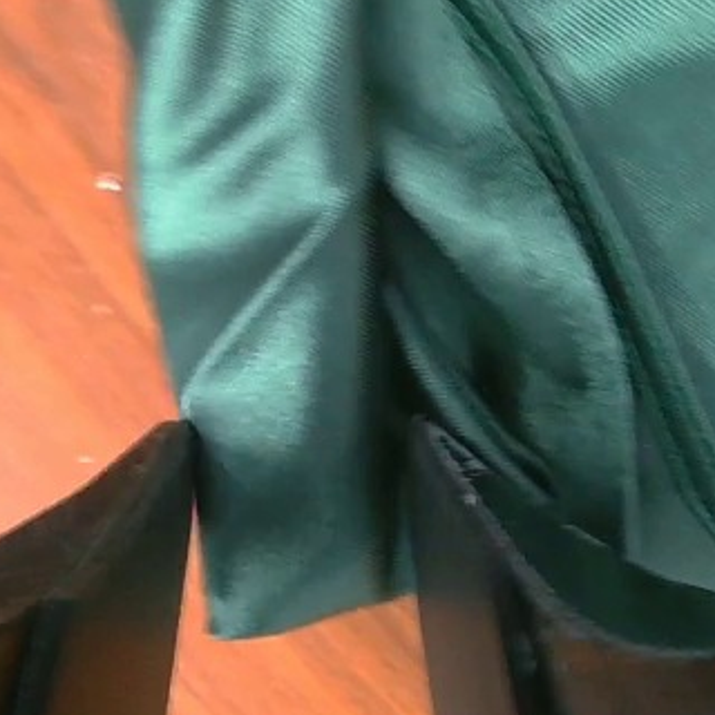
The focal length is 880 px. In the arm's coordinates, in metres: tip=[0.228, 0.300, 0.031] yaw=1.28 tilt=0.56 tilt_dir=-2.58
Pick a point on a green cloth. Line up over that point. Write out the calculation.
Green cloth: pixel (566, 119)
Spot straight below the gripper: (295, 439)
Gap right in the picture ≈ 0.034 m
Gap up in the picture ≈ 0.054 m
Picture right, in the arm's axes = (cos(yaw), sin(yaw)) = (cos(1.28), sin(1.28)) = (0.287, 0.958)
Picture up, in the arm's axes = (-sin(yaw), cos(yaw)) = (-0.958, 0.287)
Move = gap right · picture right + gap up · picture up = 0.034 · (0.287, 0.958) + 0.054 · (-0.958, 0.287) = (-0.042, 0.048) m
Goal = tip + move = (0.228, 0.300) + (-0.042, 0.048) = (0.186, 0.348) m
Length of the move = √((-0.042)² + 0.048²) = 0.064 m
Lined up already (within 0.02 m)? 0.064 ≥ 0.02, so no
